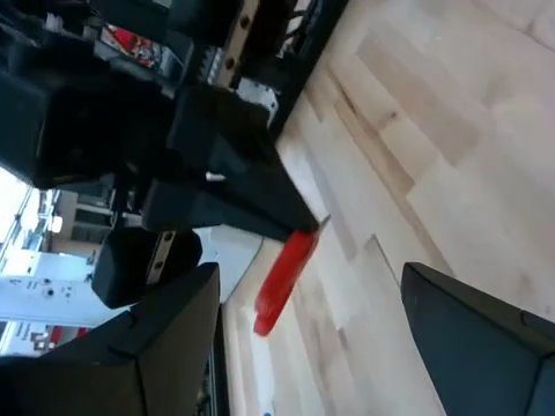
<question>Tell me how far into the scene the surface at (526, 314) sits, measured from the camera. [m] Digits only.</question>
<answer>0.073</answer>
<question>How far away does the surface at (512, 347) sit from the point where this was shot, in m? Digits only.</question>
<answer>0.063</answer>
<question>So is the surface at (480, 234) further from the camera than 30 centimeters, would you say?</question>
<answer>No.</answer>
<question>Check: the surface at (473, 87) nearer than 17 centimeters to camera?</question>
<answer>No.</answer>
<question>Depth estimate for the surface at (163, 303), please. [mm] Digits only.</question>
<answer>77</answer>
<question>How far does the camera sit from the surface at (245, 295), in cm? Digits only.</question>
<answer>55.5</answer>
